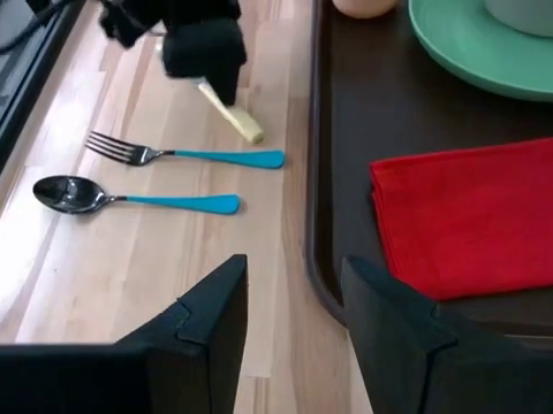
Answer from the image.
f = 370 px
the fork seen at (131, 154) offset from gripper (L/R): 15.0 cm to the left
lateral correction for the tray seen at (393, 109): right
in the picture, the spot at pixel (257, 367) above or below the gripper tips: below
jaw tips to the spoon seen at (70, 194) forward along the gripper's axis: 24.0 cm
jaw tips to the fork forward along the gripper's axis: 28.5 cm
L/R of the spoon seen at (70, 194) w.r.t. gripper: left
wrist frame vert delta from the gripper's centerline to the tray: 2.4 cm up
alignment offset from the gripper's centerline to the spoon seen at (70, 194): 19.7 cm to the left / 5.1 cm down
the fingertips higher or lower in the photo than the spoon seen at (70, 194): lower
